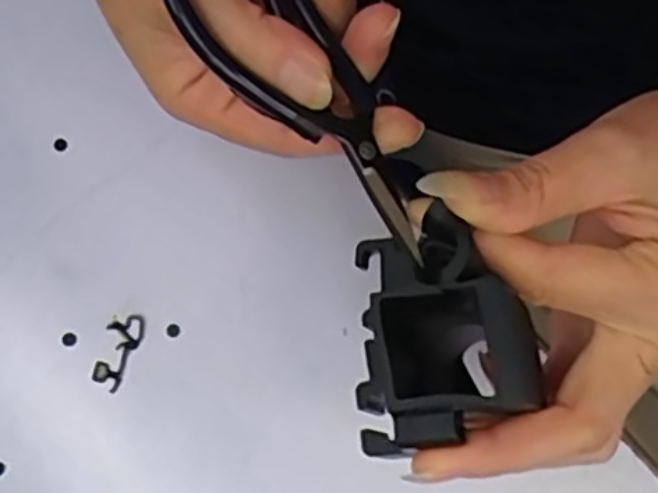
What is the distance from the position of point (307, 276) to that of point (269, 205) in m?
0.03

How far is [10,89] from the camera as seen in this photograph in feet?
1.04

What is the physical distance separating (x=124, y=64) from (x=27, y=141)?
5.0 centimetres

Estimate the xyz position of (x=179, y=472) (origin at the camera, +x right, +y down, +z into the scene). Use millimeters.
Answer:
(-56, 85, 295)

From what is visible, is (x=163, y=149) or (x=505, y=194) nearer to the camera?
(x=505, y=194)

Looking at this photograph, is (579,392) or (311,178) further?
(311,178)

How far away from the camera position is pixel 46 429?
295 millimetres

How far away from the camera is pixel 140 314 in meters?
0.30

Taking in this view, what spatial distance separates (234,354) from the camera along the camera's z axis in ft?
0.99

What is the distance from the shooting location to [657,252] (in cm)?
21.5

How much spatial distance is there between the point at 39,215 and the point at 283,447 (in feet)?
0.43

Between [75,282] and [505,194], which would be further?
[75,282]

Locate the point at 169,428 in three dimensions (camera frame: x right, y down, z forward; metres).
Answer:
(-0.060, 0.069, 0.298)

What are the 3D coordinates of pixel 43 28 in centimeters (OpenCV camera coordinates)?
(-11.7, -8.9, 32.1)

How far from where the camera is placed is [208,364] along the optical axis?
30.2 cm

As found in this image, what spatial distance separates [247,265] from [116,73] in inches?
3.73

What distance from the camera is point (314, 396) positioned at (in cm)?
30.0

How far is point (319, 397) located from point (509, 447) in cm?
10.4

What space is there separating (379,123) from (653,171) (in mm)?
75

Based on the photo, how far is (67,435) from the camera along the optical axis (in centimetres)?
29.5

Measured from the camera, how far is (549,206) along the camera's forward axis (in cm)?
21.7
